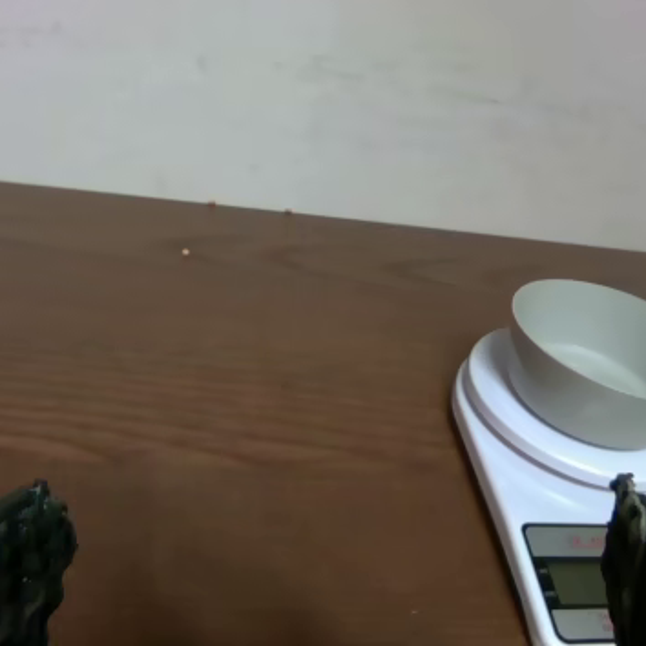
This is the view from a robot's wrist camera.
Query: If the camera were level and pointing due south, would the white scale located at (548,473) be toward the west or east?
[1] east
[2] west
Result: 2
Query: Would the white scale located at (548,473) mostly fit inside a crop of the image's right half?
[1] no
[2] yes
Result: 2
